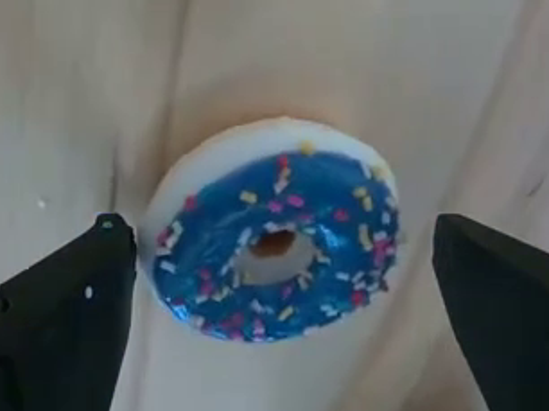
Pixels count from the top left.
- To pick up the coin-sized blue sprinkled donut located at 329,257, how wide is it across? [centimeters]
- Approximately 4.5 cm.
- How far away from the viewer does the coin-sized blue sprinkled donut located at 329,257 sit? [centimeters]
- Approximately 10.2 cm.
